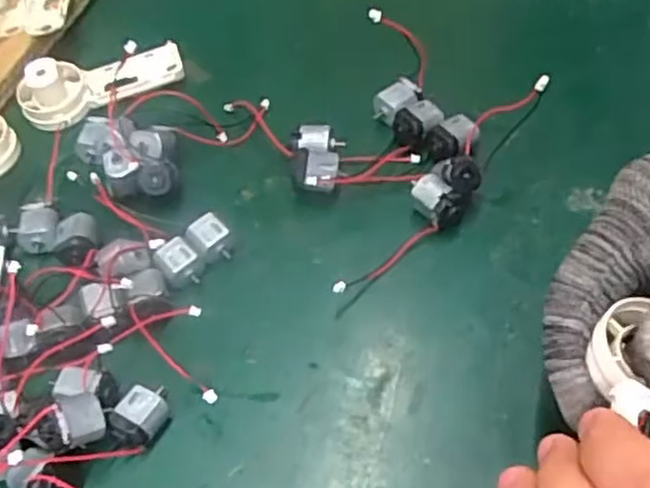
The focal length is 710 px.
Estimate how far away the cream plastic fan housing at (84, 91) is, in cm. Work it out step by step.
Edge pixels: (15, 99), (184, 77)
True size ≈ 9.8 cm
Apparent size = √((184 - 15)² + (99 - 77)²) = 170 px
Distance = focal length × true size / apparent size = 710 × 9.8 / 170 = 40.9 cm
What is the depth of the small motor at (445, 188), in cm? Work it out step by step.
Edge pixels: (476, 162), (422, 215)
True size ≈ 3.7 cm
Apparent size = √((476 - 422)² + (215 - 162)²) = 76 px
Distance = focal length × true size / apparent size = 710 × 3.7 / 76 = 34.6 cm
